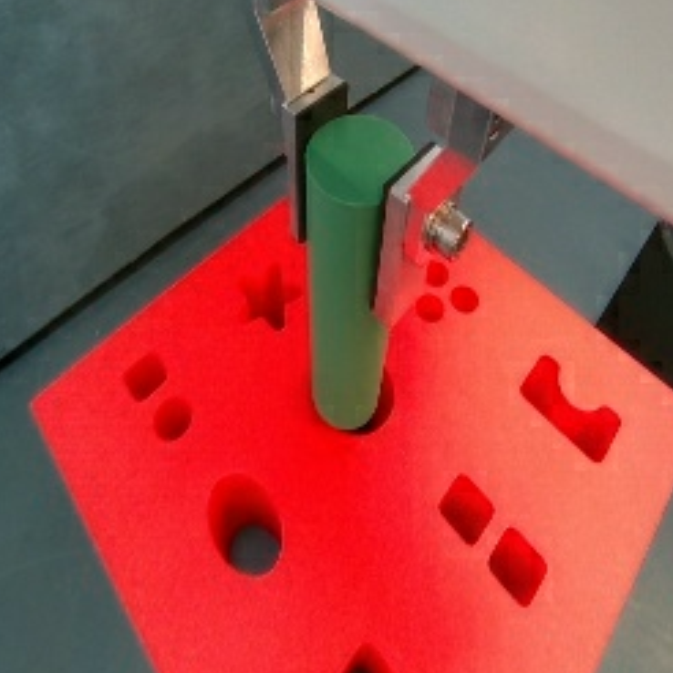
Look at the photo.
Find out if the spot at 502,441 is farther than 0.09 m from the camera
Yes or no?
Yes.
The spot at 559,455 — depth?
0.193 m.
i need the depth for the spot at 209,86
0.327 m.
From the camera, how far is the spot at 20,291?
0.267 m.
Work out how far the spot at 217,556 is from the spot at 310,395.
0.068 m.
Depth to the spot at 523,151, please.
0.379 m.
What's the z-distance of the spot at 217,556 from the camera?
0.170 m.
Give an estimate of the distance between the spot at 559,455 and the spot at 523,151.
0.255 m.
